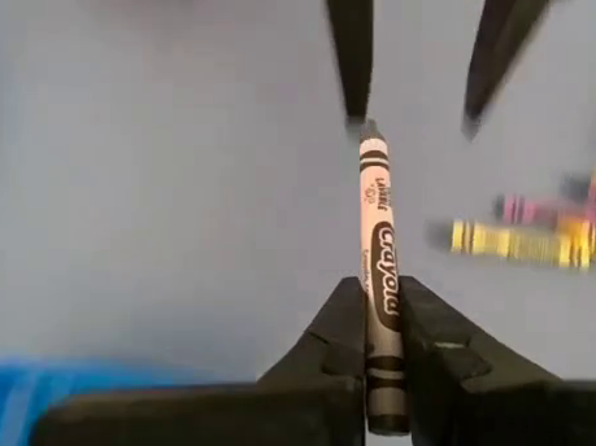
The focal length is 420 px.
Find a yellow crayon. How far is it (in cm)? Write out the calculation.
Pixel: (548, 248)
Edge pixels: (452, 235), (589, 254)
Size in the image = √((589 − 452)² + (254 − 235)²) = 138 px
Physical size ≈ 7.6 cm
Depth = focal length × physical size / size in the image = 420 × 7.6 / 138 = 23.1 cm
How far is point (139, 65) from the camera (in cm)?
25.5
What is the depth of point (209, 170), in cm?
24.9
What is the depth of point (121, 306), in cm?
24.5
